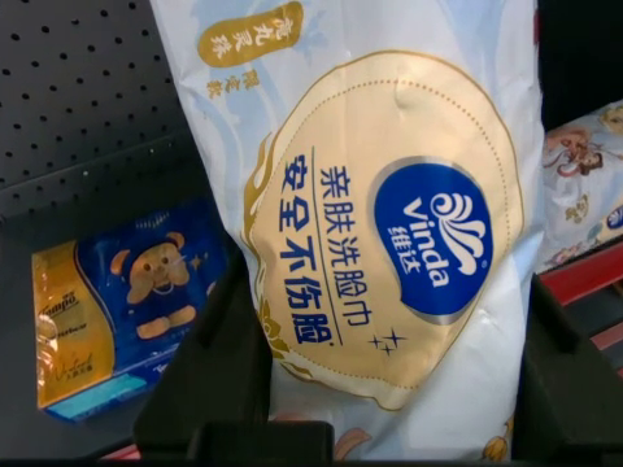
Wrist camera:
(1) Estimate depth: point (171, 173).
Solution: 0.530 m
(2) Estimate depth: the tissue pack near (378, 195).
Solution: 0.076 m
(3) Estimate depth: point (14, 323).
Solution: 0.430 m
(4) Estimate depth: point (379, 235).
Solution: 0.077 m
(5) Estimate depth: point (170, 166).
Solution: 0.534 m
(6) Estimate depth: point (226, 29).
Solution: 0.082 m
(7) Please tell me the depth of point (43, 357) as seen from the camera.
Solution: 0.342 m
